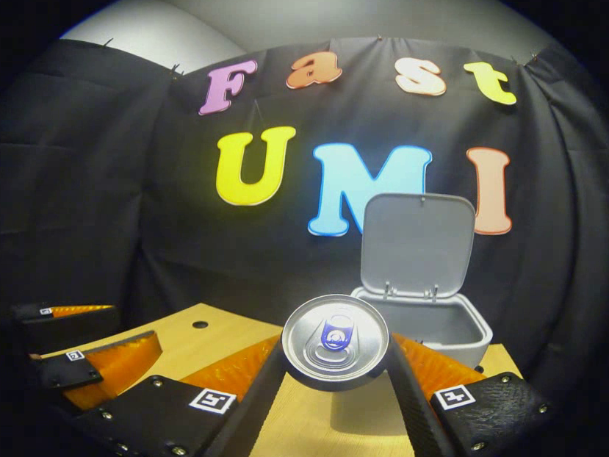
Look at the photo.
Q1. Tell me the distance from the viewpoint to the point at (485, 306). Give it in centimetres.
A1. 53.3 centimetres

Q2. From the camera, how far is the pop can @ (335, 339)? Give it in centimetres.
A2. 11.7 centimetres

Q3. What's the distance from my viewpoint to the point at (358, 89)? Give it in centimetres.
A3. 64.6 centimetres

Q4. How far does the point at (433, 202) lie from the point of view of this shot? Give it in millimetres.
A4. 328 millimetres

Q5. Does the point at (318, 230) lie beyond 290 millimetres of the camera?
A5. yes

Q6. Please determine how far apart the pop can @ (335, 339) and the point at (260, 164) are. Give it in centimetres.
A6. 68.8 centimetres

